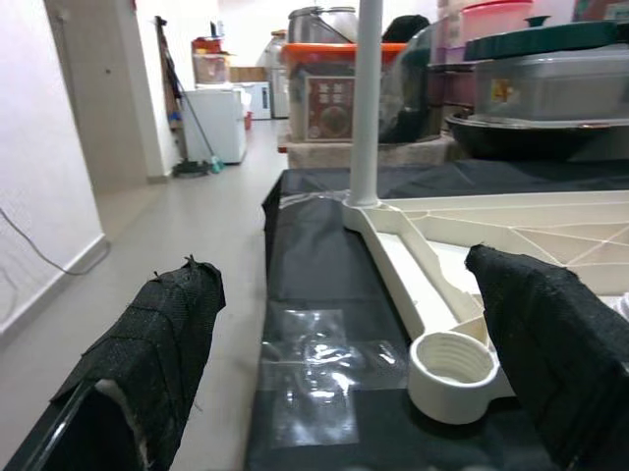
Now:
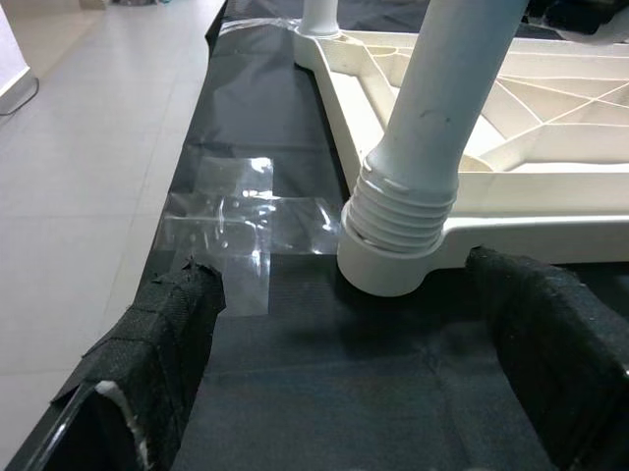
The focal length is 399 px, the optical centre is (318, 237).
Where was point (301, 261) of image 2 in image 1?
[378, 396]
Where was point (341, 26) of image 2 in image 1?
[379, 196]
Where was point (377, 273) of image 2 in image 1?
[447, 402]
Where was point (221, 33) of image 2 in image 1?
[281, 207]
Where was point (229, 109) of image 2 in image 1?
[298, 269]
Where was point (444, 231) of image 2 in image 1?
[496, 363]
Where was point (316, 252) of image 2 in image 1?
[389, 387]
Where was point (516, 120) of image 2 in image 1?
hidden
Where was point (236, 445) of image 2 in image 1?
out of view
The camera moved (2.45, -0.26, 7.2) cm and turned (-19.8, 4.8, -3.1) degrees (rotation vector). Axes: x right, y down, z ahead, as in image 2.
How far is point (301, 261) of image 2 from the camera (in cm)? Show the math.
In image 1: (378, 396)
Lens distortion: small
Corrected for the turn = (378, 396) rotated by (19.8, -4.8, 3.1) degrees = (336, 252)
Shift in x = 336 − 301 = 35 px
Pixels from centre = 336 − 318 = 18 px
Depth = (focal length × move right − pixels from centre × move ahead) / shift = (399 × 2.45 − 18 × 7.2) / 35 = (977.55 − 129.6) / 35 = 847.95 / 35 = 24.2 cm
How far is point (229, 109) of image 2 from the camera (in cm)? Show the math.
In image 1: (298, 269)
Lens distortion: small
Corrected for the turn = (298, 269) rotated by (19.8, -4.8, 3.1) degrees = (265, 126)
Shift in x = 265 − 229 = 36 px
Pixels from centre = 265 − 318 = -53 px
Depth = (focal length × move right − pixels from centre × move ahead) / shift = (399 × 2.45 − (-53) × 7.2) / 36 = (977.55 − (-381.6)) / 36 = 1359.15 / 36 = 37.8 cm
